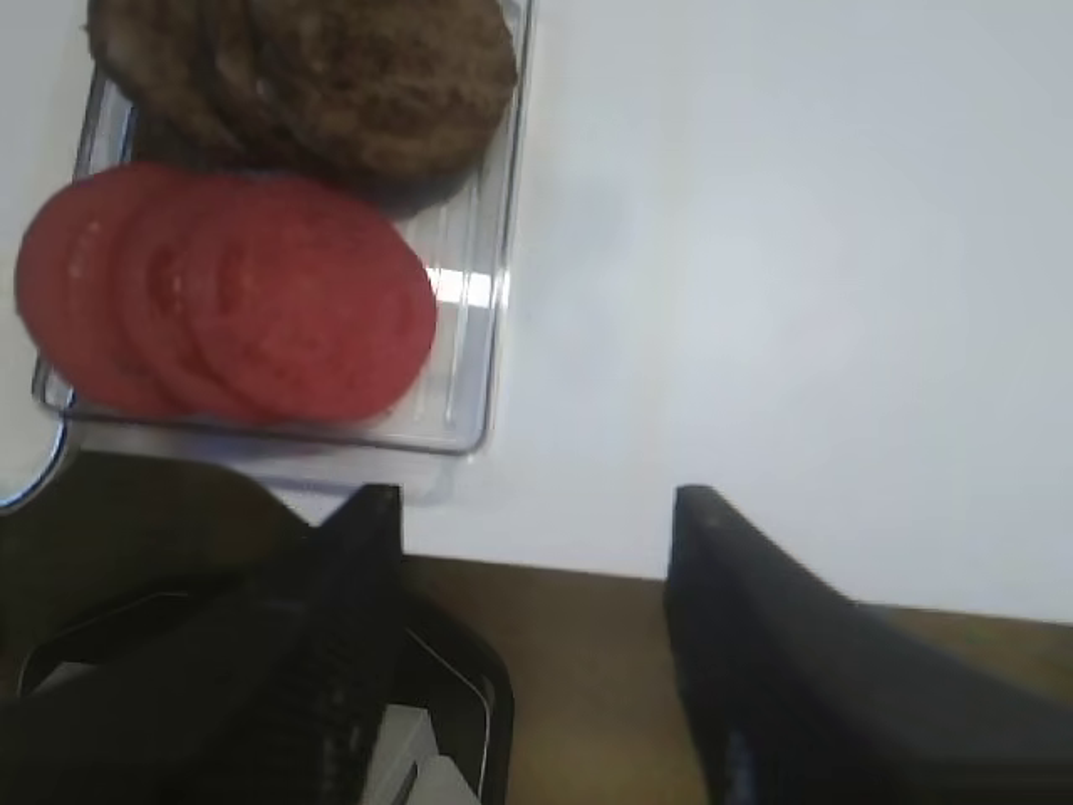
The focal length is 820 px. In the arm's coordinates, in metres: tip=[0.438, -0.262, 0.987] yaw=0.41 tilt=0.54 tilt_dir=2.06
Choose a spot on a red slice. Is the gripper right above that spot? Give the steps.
Red slice: at (69, 244)
Where the gripper would land: (556, 523)
Error right in the image ~ -0.137 m
Error up in the image ~ 0.078 m
Image right, in the arm's axes = (cos(yaw), sin(yaw)) = (cos(0.41), sin(0.41)) = (0.917, 0.399)
Image up, in the arm's axes = (-sin(yaw), cos(yaw)) = (-0.399, 0.917)
Move = error right * image right + error up * image up = -0.137 * (0.917, 0.399) + 0.078 * (-0.399, 0.917) = (-0.157, 0.017) m
New position = tip + move = (0.438, -0.262) + (-0.157, 0.017) = (0.281, -0.245) m
Length of the move = sqrt((-0.157)**2 + 0.017**2) = 0.158 m
Lined up (within 0.02 m)? 0.158 >= 0.02, so no
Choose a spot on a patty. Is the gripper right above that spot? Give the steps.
Patty: at (396, 88)
Where the gripper would land: (556, 523)
Error right in the image ~ -0.052 m
Error up in the image ~ 0.139 m
Image right, in the arm's axes = (cos(yaw), sin(yaw)) = (cos(0.41), sin(0.41)) = (0.917, 0.399)
Image up, in the arm's axes = (-sin(yaw), cos(yaw)) = (-0.399, 0.917)
Move = error right * image right + error up * image up = -0.052 * (0.917, 0.399) + 0.139 * (-0.399, 0.917) = (-0.103, 0.107) m
New position = tip + move = (0.438, -0.262) + (-0.103, 0.107) = (0.335, -0.155) m
Length of the move = sqrt((-0.103)**2 + 0.107**2) = 0.149 m
Lined up (within 0.02 m)? 0.149 >= 0.02, so no
